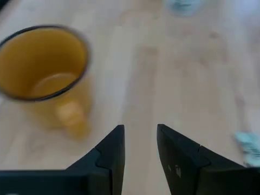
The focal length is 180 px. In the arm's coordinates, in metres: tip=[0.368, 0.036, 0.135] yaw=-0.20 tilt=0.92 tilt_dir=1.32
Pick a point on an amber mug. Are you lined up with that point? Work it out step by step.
Amber mug: at (37, 64)
Where the gripper would land if lowered straight down: (123, 172)
Gap right in the image ≈ -0.130 m
Gap up in the image ≈ 0.136 m
Image right, in the arm's axes = (cos(yaw), sin(yaw)) = (cos(-0.20), sin(-0.20)) = (0.980, -0.199)
Image up, in the arm's axes = (-sin(yaw), cos(yaw)) = (0.199, 0.980)
Move = gap right × image right + gap up × image up = -0.130 × (0.980, -0.199) + 0.136 × (0.199, 0.980) = (-0.100, 0.159) m
New position = tip + move = (0.368, 0.036) + (-0.100, 0.159) = (0.268, 0.195) m
Distance to move = √((-0.100)² + 0.159²) = 0.188 m
Lined up (within 0.02 m)? 0.188 ≥ 0.02, so no
